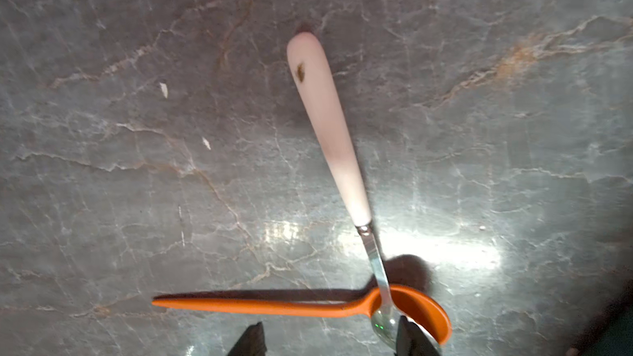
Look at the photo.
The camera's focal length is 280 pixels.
The horizontal offset in the image from the tool tip to the orange plastic spoon @ column 282, row 305 is 2.9 centimeters left.
Measured in the wrist cam image, the pale pink handle @ column 332, row 124's vertical distance from the end effector's aim line is 5.5 centimeters up.
Depth-wise, along the approach, the orange plastic spoon @ column 282, row 305 lies in front of the fingers by 5.3 centimeters.
Along the gripper's pointing direction, the pale pink handle @ column 332, row 124 lies ahead of the fingertips by 5.4 centimeters.
